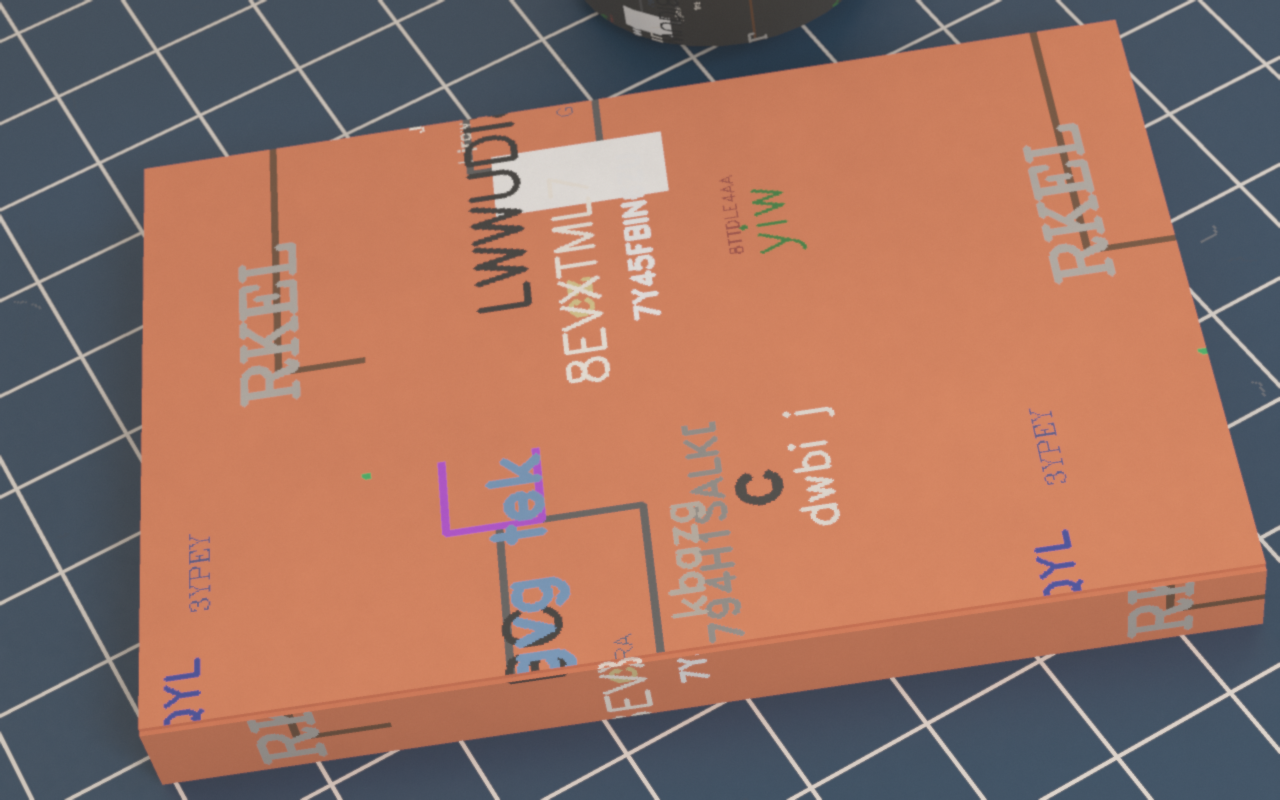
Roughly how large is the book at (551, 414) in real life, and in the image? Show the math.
Physical size ≈ 21.5 cm
Endpoints: (141, 475), (1198, 320)
Size in pixels = √((1198 − 141)² + (475 − 320)²) = 1068 px
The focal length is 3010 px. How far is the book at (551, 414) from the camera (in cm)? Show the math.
Distance = focal length × physical size / size in pixels = 3010 × 21.5 / 1068 = 60.6 cm
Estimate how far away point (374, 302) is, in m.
0.632
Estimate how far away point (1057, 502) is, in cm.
58.0
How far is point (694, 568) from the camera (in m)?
0.580
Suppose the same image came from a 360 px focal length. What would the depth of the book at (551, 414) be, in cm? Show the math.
Distance = focal length × physical size / size in pixels = 360 × 21.5 / 1068 = 7.2 cm
